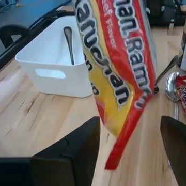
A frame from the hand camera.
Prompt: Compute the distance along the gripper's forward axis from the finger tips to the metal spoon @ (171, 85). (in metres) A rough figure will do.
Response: 0.20 metres

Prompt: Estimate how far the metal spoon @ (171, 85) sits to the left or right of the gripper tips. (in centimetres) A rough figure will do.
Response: 9 centimetres right

